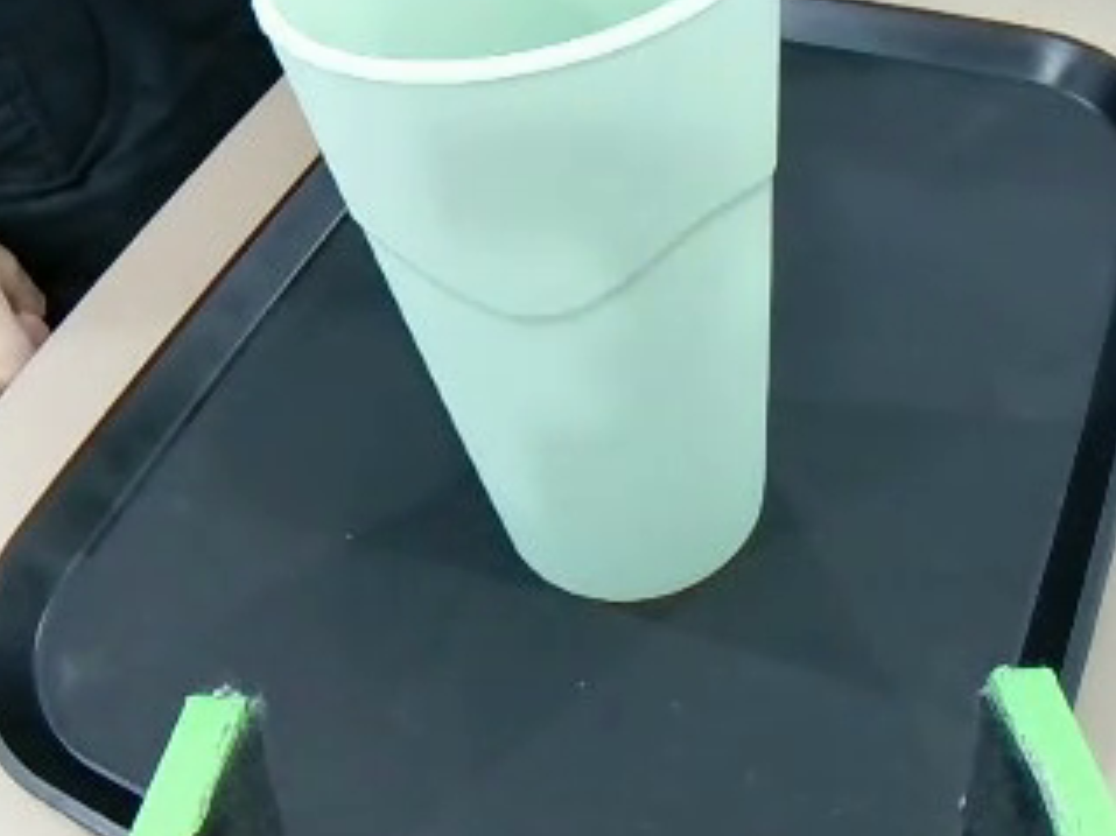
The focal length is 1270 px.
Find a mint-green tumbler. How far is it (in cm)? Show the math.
Pixel: (467, 1)
Opposite edges: (392, 290), (774, 107)
Span in the image = sqrt((774 - 392)**2 + (290 - 107)**2) = 424 px
Actual span ~ 7.3 cm
Distance from the camera = focal length * actual span / span in the image = 1270 * 7.3 / 424 = 21.9 cm
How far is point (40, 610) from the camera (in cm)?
31.4
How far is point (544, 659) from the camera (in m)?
0.290
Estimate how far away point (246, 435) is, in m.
0.346
